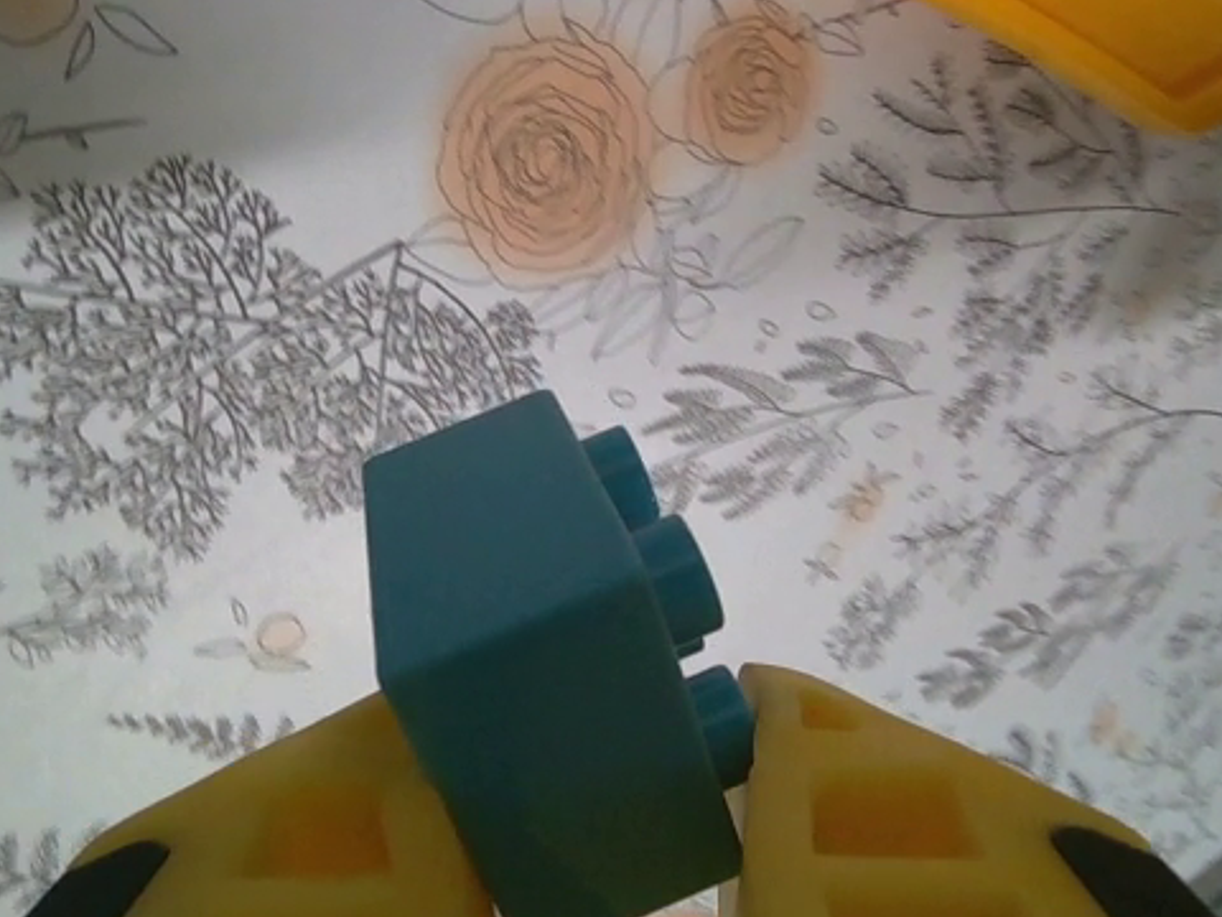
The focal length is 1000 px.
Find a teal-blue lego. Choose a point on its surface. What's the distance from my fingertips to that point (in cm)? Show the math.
Where the fingertips would meet: pixel (608, 723), depth ≈ 9.4 cm
Teal-blue lego: pixel (538, 594), depth ≈ 6.7 cm
Forward = object depth - fingertip depth = 6.7 - 9.4 = -2.7 cm
Right of the fingertips ≈ -0.5 cm
Down from the fingertips ≈ -1.9 cm
Straight-line distance = sqrt(forward^2 + right^2 + down^2) = sqrt((-2.7)^2 + (-0.5)^2 + (-1.9)^2) = 3.3 cm
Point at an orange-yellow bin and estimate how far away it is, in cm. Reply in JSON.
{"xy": [1182, 21], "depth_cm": 17.0}
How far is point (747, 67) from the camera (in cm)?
17.9
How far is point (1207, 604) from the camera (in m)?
0.315
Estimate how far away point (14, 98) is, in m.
0.127
